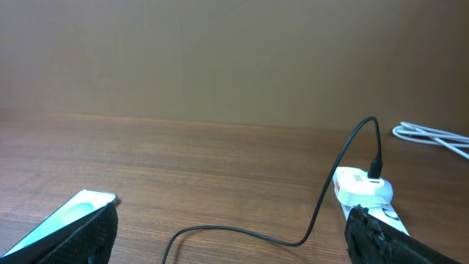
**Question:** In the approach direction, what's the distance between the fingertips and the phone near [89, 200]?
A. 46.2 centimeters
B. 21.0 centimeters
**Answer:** B. 21.0 centimeters

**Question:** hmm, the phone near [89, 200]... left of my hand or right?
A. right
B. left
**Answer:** B. left

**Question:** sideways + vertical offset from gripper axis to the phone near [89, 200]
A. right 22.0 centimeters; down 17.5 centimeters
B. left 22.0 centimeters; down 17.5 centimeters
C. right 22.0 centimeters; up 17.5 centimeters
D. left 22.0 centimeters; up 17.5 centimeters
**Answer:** B. left 22.0 centimeters; down 17.5 centimeters

